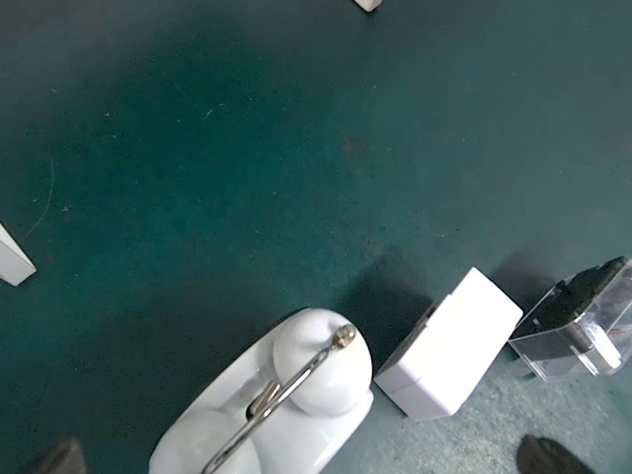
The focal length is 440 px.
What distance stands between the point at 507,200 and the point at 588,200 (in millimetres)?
61

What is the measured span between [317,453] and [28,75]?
26.1 cm

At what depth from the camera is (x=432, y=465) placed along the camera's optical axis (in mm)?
241

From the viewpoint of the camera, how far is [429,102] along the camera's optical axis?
309mm

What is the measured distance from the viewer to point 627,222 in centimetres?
31.0

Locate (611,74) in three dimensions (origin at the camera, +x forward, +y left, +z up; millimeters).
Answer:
(349, -234, 121)

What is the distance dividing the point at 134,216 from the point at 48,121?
0.076m

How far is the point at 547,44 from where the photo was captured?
0.346 m

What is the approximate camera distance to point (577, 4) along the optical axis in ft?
1.201

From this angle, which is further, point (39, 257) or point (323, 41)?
point (323, 41)

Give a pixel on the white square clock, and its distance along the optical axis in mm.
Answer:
(449, 355), 199 mm

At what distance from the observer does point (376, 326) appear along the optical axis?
257 millimetres

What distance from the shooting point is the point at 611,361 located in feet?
0.698

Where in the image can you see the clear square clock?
[586, 328]

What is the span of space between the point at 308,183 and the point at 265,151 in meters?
0.033

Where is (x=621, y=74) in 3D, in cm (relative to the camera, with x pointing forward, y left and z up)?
(35.1, -24.3, 12.2)

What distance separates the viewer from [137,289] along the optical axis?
0.781ft

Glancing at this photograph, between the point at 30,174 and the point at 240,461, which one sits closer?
the point at 240,461

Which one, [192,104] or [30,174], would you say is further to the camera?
[192,104]

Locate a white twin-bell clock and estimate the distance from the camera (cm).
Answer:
[263, 431], 14.8 cm
